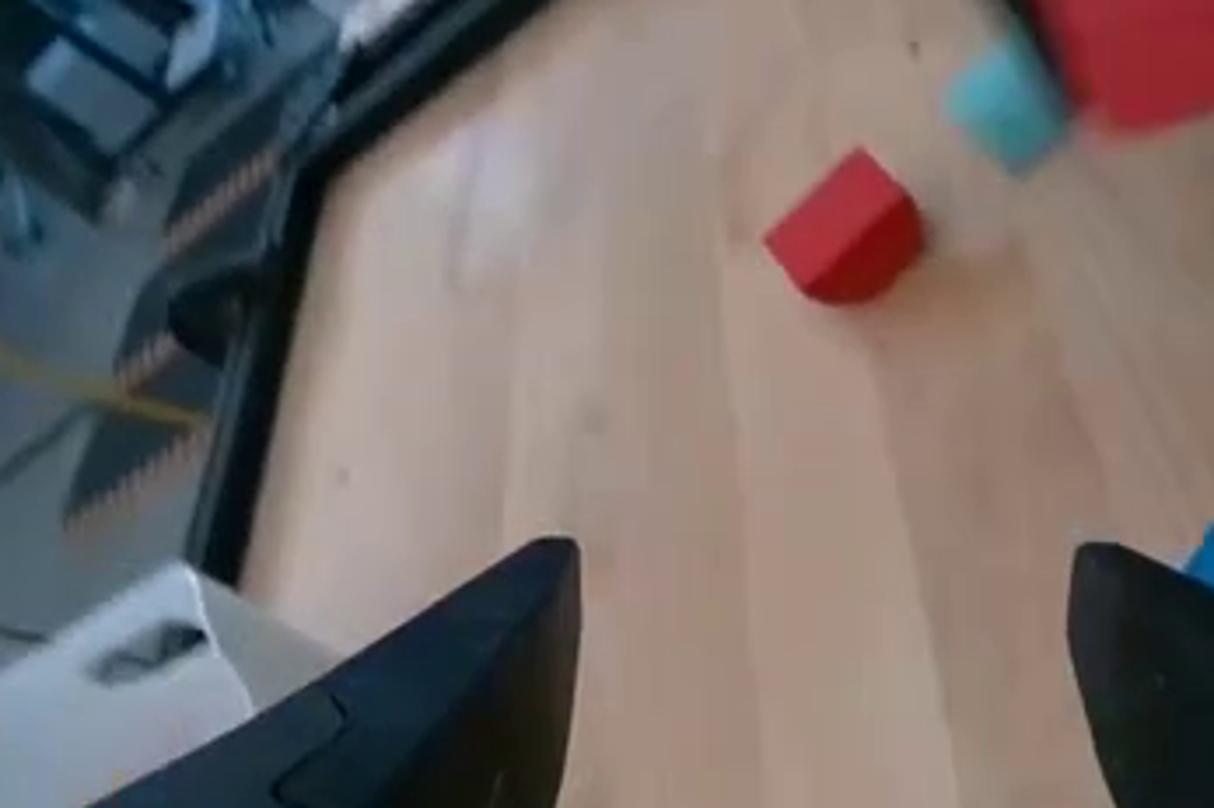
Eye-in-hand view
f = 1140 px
Query: Is a small rightward camera yaw a good way to centre the pale blue block @ (1002, 99)?
Result: yes
Query: Viewed in portrait after a clockwise quarter-turn, does the red block @ (848, 236) lie toward the top or bottom?
Result: bottom
